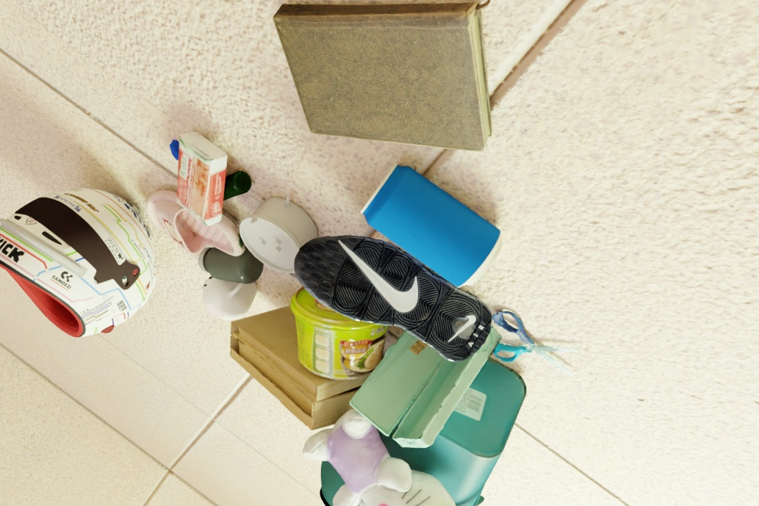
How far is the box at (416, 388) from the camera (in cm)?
86.3
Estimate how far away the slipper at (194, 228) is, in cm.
107.7
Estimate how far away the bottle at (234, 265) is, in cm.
110.1
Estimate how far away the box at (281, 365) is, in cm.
103.7
